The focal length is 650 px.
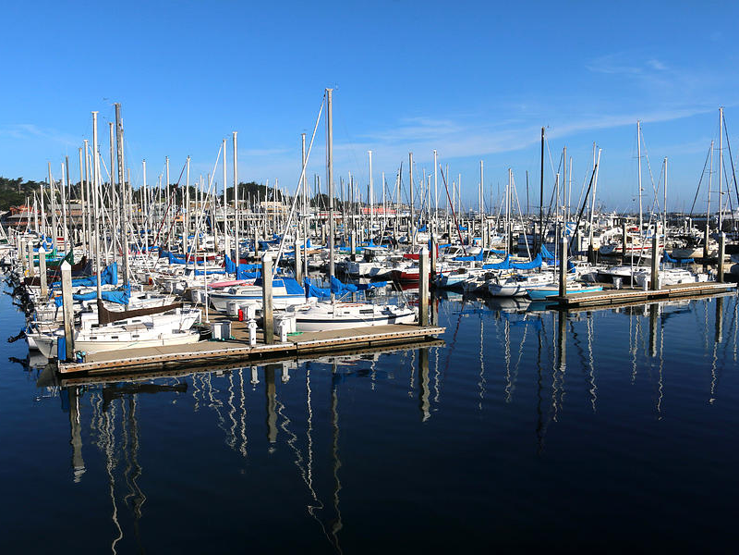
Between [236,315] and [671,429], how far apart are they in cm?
2119

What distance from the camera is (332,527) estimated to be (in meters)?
11.7

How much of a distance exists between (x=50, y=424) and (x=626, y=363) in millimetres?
19742

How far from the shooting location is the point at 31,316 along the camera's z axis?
101 feet

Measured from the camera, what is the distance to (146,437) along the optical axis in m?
16.6

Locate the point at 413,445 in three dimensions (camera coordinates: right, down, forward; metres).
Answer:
(1.06, 4.07, 15.71)

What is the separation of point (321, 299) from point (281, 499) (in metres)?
22.6

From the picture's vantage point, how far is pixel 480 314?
3761 cm

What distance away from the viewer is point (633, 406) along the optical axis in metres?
18.8

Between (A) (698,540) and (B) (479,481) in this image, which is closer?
(A) (698,540)

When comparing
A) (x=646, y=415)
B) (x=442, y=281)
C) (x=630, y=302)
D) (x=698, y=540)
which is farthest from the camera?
(x=442, y=281)

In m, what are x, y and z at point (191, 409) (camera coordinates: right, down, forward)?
(-5.19, 3.84, 18.85)

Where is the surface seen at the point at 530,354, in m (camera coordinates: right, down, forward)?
(6.55, 3.14, 26.34)

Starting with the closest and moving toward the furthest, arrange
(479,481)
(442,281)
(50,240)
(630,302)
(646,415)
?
1. (479,481)
2. (646,415)
3. (630,302)
4. (442,281)
5. (50,240)

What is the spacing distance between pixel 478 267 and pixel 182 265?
23562mm

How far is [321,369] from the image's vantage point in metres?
23.8

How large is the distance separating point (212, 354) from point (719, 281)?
39828 mm

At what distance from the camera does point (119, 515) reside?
12216mm

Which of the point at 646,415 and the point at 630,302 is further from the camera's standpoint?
the point at 630,302

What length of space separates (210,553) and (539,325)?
2575 centimetres

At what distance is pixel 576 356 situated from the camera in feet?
84.9

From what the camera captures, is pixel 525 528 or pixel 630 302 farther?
pixel 630 302

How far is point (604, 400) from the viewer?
19.6 meters
